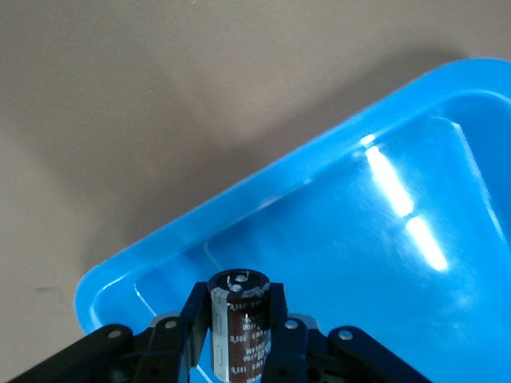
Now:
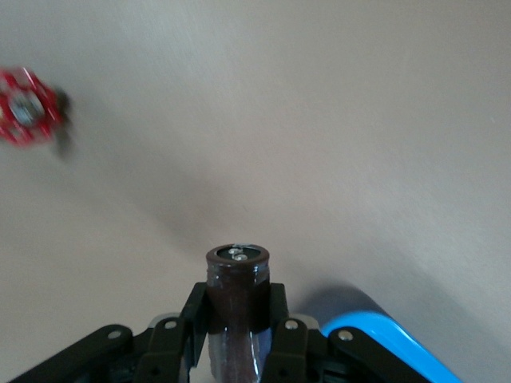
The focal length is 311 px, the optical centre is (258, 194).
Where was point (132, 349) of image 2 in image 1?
on the gripper
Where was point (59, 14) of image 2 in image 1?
out of view
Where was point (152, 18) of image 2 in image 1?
out of view
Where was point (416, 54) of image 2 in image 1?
out of view
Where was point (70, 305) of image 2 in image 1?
out of view
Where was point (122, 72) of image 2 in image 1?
out of view
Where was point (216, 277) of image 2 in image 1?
moved
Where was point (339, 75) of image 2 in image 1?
out of view
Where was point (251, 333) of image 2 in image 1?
moved
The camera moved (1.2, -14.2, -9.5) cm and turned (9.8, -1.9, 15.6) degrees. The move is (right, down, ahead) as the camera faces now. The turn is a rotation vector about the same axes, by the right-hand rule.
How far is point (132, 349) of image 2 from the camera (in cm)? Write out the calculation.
In image 1: it moves with the camera, so can't triangulate
Depth ~ 11.0 cm
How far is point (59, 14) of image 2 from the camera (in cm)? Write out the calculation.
In image 1: out of view, so can't triangulate
Depth ~ 22.7 cm
